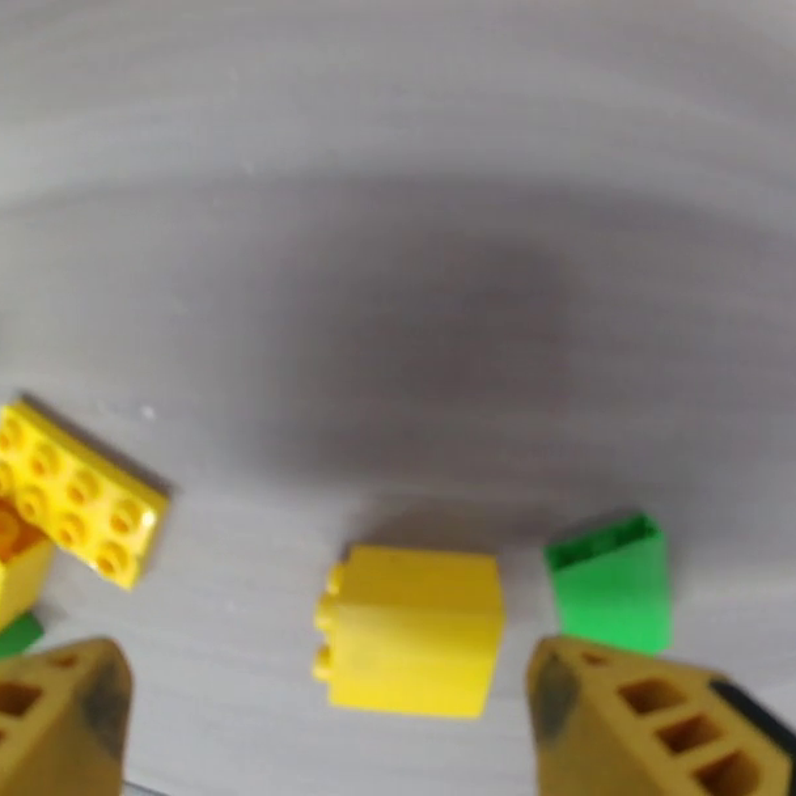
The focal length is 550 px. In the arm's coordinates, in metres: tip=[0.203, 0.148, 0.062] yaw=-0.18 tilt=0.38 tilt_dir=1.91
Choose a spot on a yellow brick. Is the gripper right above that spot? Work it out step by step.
Yellow brick: pixel (410, 629)
Going straight down, the gripper lands at: (363, 618)
Offset right in the image ≈ 0.010 m
Offset up in the image ≈ -0.002 m
Image right, in the arm's axes = (cos(yaw), sin(yaw)) = (cos(-0.18), sin(-0.18)) = (0.984, -0.179)
Image up, in the arm's axes = (-sin(yaw), cos(yaw)) = (0.179, 0.984)
Move = offset right × image right + offset up × image up = 0.010 × (0.984, -0.179) + (-0.002) × (0.179, 0.984) = (0.009, -0.004) m
New position = tip + move = (0.203, 0.148) + (0.009, -0.004) = (0.212, 0.144) m
Length of the move = √(0.009² + (-0.004)²) = 0.010 m
Lined up (within 0.02 m)? 0.010 < 0.02, so yes
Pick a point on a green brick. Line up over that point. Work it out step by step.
Green brick: pixel (609, 581)
Going straight down, the gripper lands at: (363, 618)
Offset right in the image ≈ 0.059 m
Offset up in the image ≈ 0.000 m
Image right, in the arm's axes = (cos(yaw), sin(yaw)) = (cos(-0.18), sin(-0.18)) = (0.984, -0.179)
Image up, in the arm's axes = (-sin(yaw), cos(yaw)) = (0.179, 0.984)
Move = offset right × image right + offset up × image up = 0.059 × (0.984, -0.179) + 0.000 × (0.179, 0.984) = (0.058, -0.011) m
New position = tip + move = (0.203, 0.148) + (0.058, -0.011) = (0.261, 0.137) m
Length of the move = √(0.058² + (-0.011)²) = 0.059 m
Lined up to begin with (within 0.02 m)? 0.059 ≥ 0.02, so no
